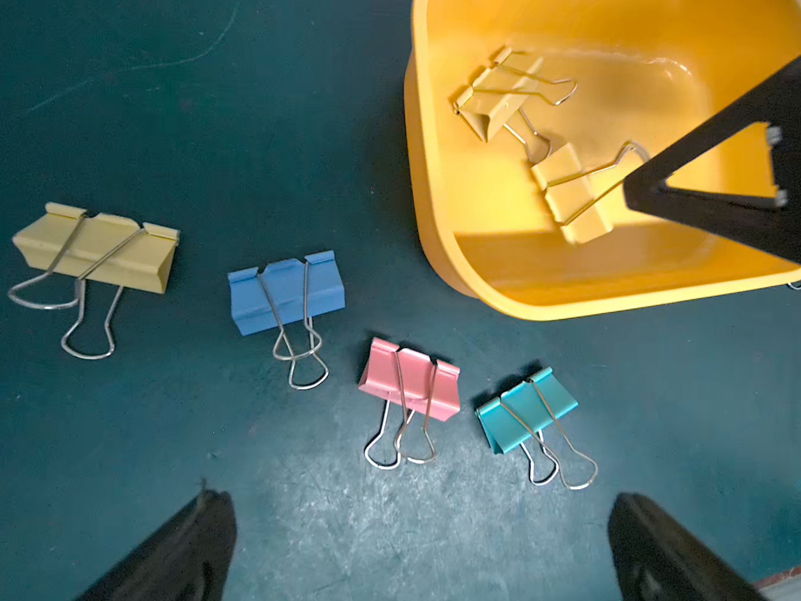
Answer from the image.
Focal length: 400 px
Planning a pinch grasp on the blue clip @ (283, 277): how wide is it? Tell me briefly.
Side to side, the width of the blue clip @ (283, 277) is about 29 millimetres.

